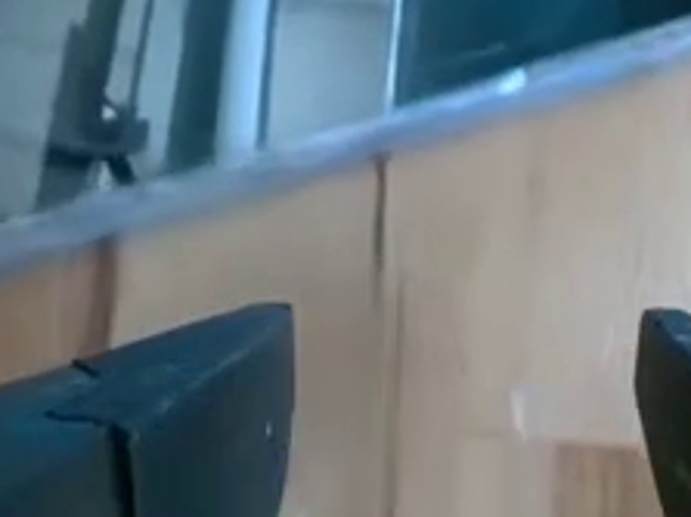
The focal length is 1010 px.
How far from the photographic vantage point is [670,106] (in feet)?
0.44

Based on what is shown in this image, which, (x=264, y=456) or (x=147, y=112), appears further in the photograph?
(x=147, y=112)

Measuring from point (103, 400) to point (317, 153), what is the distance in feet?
0.21

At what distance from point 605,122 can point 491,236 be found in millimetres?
22

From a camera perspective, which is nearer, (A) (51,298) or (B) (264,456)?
(B) (264,456)

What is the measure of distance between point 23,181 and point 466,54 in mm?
60

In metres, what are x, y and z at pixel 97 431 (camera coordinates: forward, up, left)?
(0.067, -0.011, 0.016)

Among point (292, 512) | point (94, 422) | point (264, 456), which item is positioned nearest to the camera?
point (94, 422)

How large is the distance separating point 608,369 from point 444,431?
2.3 centimetres

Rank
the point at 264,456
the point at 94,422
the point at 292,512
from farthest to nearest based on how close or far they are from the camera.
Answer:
the point at 292,512 > the point at 264,456 > the point at 94,422

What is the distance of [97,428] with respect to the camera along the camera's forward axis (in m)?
0.07

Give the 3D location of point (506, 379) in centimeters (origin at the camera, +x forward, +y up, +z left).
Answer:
(12.9, -1.5, -2.0)

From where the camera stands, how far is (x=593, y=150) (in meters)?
0.13

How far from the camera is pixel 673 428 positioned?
0.312 ft

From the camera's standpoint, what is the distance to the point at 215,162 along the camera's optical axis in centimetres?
13.0

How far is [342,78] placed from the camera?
0.433 ft

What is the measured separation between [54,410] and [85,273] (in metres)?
0.06

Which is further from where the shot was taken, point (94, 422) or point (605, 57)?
point (605, 57)

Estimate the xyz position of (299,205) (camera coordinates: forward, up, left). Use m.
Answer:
(0.130, 0.007, 0.006)

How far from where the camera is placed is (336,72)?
5.20 inches

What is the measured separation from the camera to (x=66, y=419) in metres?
0.07

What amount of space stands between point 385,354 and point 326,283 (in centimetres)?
1.2

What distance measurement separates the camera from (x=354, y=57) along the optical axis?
132 mm
